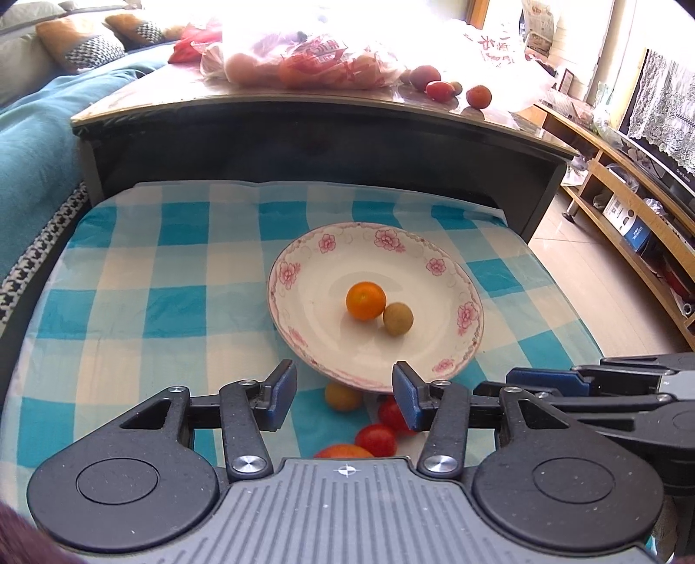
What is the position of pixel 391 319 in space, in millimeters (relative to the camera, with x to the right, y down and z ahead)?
(36, 21, 256)

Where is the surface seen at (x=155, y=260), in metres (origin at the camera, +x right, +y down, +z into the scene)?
(-0.188, -0.033, 0.280)

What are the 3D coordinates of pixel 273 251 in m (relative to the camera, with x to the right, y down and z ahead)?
(-0.074, -0.043, 0.323)

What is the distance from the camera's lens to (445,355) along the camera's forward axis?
0.822 feet

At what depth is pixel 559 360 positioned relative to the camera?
0.28m

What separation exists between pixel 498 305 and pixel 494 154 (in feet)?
0.66

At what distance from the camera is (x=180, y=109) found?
0.764 ft

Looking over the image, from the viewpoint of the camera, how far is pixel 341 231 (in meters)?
0.32

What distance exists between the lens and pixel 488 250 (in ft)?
1.24

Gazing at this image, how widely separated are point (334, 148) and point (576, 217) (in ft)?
4.44

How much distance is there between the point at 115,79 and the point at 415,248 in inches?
23.64

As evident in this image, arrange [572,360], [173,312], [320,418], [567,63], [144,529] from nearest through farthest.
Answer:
[144,529] < [320,418] < [173,312] < [572,360] < [567,63]

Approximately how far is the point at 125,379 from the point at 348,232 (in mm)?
243

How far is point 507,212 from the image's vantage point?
45.0 cm

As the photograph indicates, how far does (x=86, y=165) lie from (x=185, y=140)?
122 mm

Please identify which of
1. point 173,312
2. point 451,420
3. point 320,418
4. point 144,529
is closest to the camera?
point 144,529

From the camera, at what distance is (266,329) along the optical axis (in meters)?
0.26

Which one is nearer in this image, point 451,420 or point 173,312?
point 451,420

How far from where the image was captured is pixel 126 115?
21.7 centimetres

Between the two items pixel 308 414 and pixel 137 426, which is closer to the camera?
pixel 137 426

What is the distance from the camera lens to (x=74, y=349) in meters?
0.19

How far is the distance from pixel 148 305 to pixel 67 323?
0.08 meters

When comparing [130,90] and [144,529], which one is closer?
[144,529]
